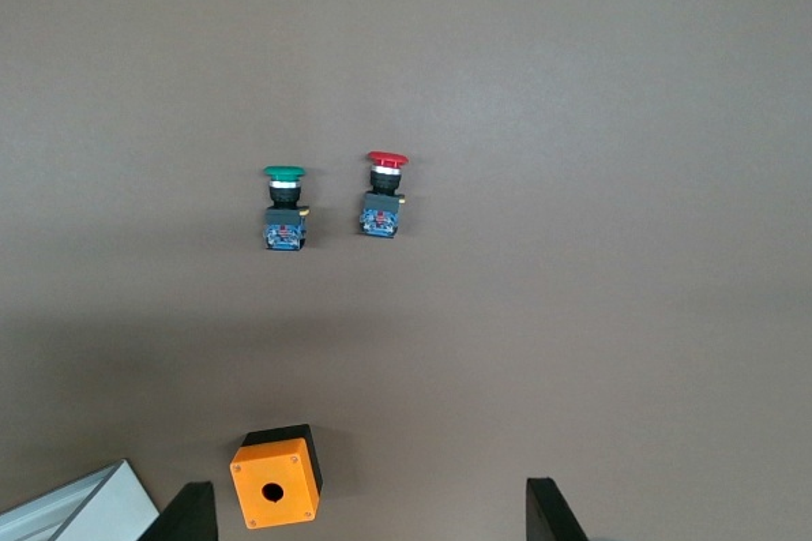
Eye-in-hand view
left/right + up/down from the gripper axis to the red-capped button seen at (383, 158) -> left 0.8 centimetres, then up 14.9 centimetres
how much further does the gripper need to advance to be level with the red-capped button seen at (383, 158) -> 34.9 centimetres
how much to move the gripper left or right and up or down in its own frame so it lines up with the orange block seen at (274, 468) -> left 11.9 centimetres, then down 15.4 centimetres
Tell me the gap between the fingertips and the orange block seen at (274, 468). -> 40.0 centimetres
